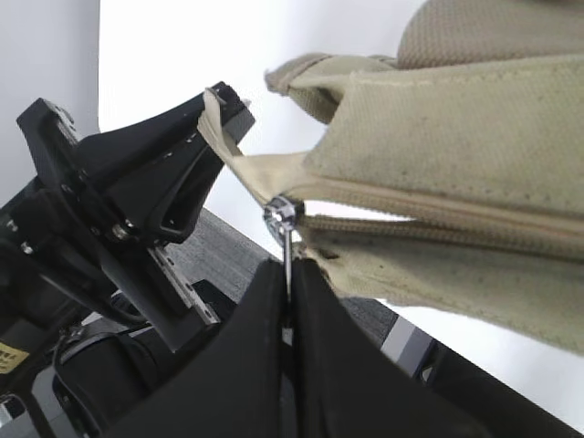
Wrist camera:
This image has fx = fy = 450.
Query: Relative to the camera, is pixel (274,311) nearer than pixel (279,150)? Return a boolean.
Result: True
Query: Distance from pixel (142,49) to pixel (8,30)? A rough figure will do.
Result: Around 19 cm, point to point.
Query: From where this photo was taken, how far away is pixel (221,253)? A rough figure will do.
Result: Approximately 167 cm.
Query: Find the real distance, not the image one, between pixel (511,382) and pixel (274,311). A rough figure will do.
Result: Around 33 cm, point to point.
